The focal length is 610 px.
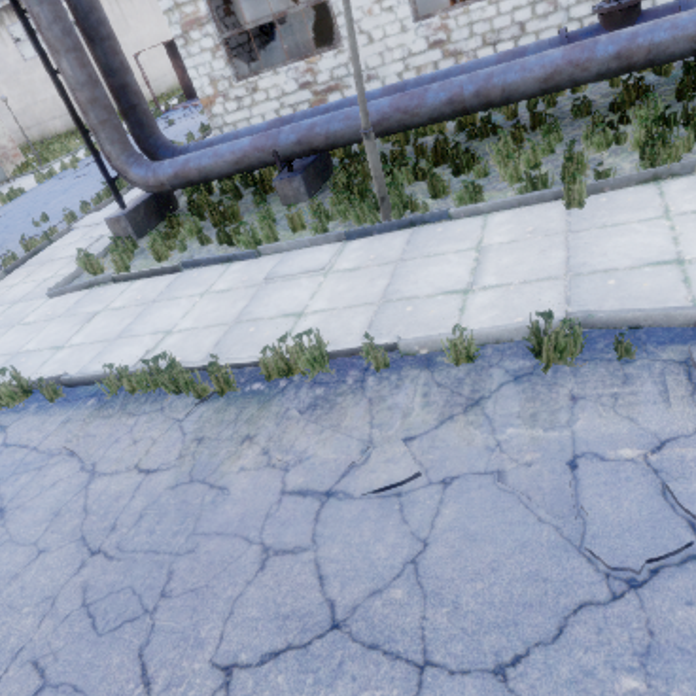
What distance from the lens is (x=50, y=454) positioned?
634 cm

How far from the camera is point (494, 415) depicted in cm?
469

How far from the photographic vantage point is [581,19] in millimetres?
12134

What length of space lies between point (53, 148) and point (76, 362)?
94.4 feet

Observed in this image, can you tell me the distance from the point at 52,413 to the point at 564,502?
594 centimetres

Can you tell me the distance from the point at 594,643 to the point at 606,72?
8.11m

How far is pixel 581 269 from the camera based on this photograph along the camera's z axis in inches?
240

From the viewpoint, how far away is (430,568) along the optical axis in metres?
3.70

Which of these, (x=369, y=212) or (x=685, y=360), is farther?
(x=369, y=212)

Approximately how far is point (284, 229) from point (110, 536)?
6360 mm

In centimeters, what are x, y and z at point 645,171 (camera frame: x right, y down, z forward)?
(350, -206, 721)

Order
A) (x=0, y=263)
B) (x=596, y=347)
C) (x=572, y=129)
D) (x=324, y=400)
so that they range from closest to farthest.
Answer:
(x=596, y=347), (x=324, y=400), (x=572, y=129), (x=0, y=263)

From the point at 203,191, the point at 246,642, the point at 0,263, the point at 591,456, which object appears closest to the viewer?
the point at 246,642

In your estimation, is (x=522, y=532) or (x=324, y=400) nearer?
(x=522, y=532)

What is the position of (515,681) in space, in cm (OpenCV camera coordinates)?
(84, 168, 298)

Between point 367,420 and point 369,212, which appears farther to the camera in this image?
point 369,212

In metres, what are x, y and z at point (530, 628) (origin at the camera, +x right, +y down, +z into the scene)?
(0.97, 1.50, 3.18)

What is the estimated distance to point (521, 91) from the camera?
29.7 feet

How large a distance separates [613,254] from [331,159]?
23.7ft

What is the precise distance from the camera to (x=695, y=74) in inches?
367

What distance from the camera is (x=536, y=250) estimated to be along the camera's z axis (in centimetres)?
669

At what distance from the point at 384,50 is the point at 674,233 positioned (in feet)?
30.8

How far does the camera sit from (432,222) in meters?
8.35
